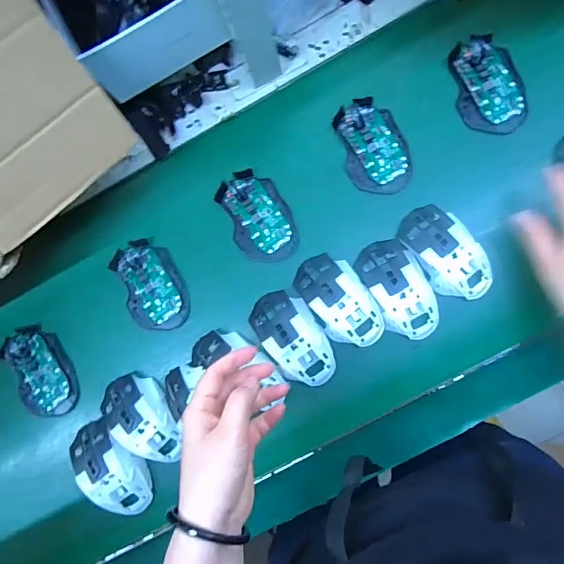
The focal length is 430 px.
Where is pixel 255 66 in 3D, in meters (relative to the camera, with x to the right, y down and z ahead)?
(-0.030, -0.253, 0.508)

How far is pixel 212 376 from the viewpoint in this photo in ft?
1.20

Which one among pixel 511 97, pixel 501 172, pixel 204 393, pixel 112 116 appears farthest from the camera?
pixel 501 172

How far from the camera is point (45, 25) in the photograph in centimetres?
36.4

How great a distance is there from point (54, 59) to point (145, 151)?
0.594ft

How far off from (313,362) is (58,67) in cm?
37.3

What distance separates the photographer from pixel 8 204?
1.338 feet

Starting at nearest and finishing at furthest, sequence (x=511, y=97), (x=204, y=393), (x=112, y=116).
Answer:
(x=204, y=393)
(x=112, y=116)
(x=511, y=97)

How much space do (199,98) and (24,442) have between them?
0.48 metres

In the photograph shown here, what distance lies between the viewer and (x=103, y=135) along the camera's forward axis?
434 mm

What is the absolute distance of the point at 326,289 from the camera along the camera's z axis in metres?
0.47

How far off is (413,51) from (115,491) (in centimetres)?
64.7

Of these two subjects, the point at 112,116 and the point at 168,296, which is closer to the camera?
the point at 112,116

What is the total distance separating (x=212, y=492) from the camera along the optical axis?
30.4 centimetres

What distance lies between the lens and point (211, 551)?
29.3 centimetres

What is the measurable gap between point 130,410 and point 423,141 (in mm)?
501

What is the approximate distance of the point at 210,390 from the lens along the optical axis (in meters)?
0.36

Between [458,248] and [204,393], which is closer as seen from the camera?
[204,393]

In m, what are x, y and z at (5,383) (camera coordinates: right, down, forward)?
(-0.342, 0.125, 0.543)

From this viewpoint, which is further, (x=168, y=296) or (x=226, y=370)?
(x=168, y=296)

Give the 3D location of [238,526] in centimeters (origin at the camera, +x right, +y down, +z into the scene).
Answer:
(-3.1, 17.7, 31.5)

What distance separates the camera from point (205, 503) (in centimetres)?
30.2

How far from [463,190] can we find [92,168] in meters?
0.45
